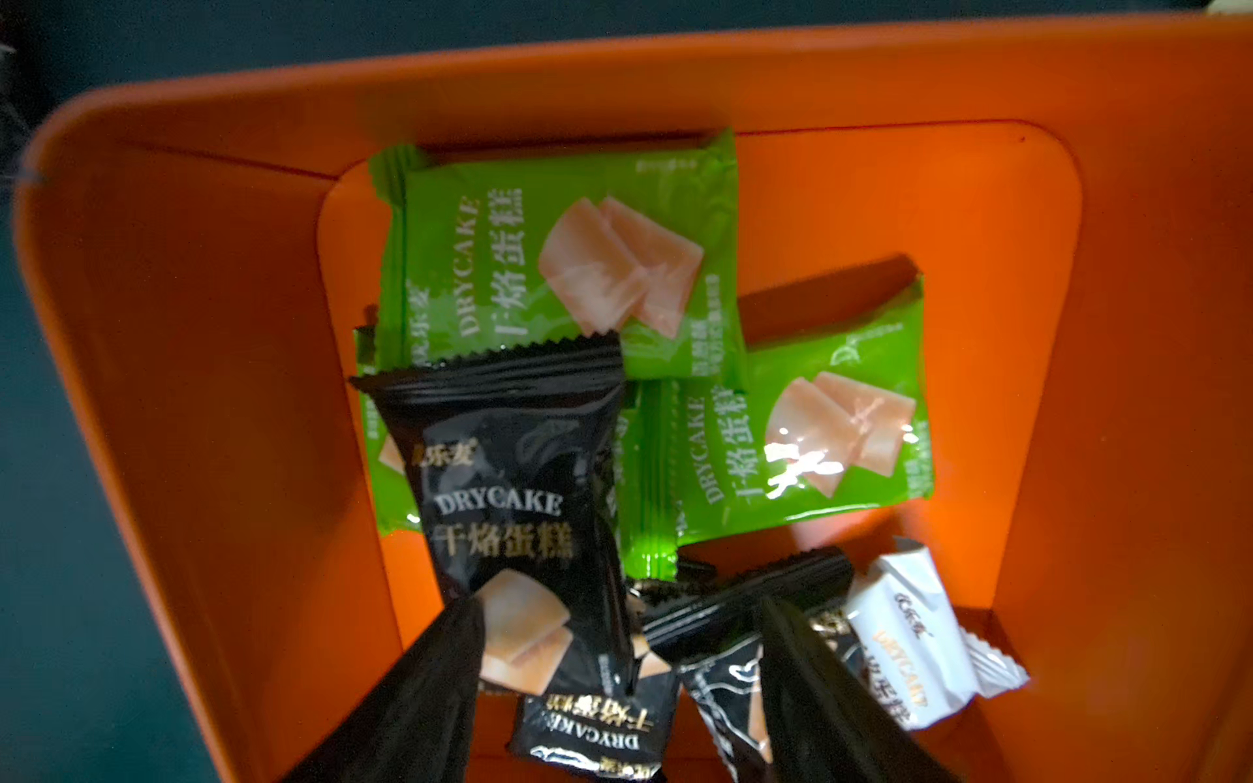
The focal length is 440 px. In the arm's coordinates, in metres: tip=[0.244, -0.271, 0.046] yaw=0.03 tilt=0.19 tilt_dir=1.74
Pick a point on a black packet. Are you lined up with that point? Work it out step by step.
Black packet: pixel (522, 474)
Where the gripper would land: (621, 625)
Offset right in the picture ≈ -0.020 m
Offset up in the picture ≈ 0.033 m
Picture right, in the arm's axes = (cos(yaw), sin(yaw)) = (cos(0.03), sin(0.03)) = (1.000, 0.030)
Picture up, in the arm's axes = (-sin(yaw), cos(yaw)) = (-0.030, 1.000)
Move = offset right × picture right + offset up × picture up = -0.020 × (1.000, 0.030) + 0.033 × (-0.030, 1.000) = (-0.021, 0.032) m
Target = tip + move = (0.244, -0.271) + (-0.021, 0.032) = (0.223, -0.239) m
Length of the move = √((-0.021)² + 0.032²) = 0.038 m
Lined up (within 0.02 m)? 0.038 ≥ 0.02, so no
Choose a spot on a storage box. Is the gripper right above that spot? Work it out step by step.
Storage box: pixel (204, 338)
Where the gripper would land: (621, 625)
Offset right in the picture ≈ -0.074 m
Offset up in the picture ≈ 0.060 m
Picture right, in the arm's axes = (cos(yaw), sin(yaw)) = (cos(0.03), sin(0.03)) = (1.000, 0.030)
Picture up, in the arm's axes = (-sin(yaw), cos(yaw)) = (-0.030, 1.000)
Move = offset right × picture right + offset up × picture up = -0.074 × (1.000, 0.030) + 0.060 × (-0.030, 1.000) = (-0.076, 0.058) m
Target = tip + move = (0.244, -0.271) + (-0.076, 0.058) = (0.168, -0.213) m
Length of the move = √((-0.076)² + 0.058²) = 0.096 m
Lined up (within 0.02 m)? 0.096 ≥ 0.02, so no
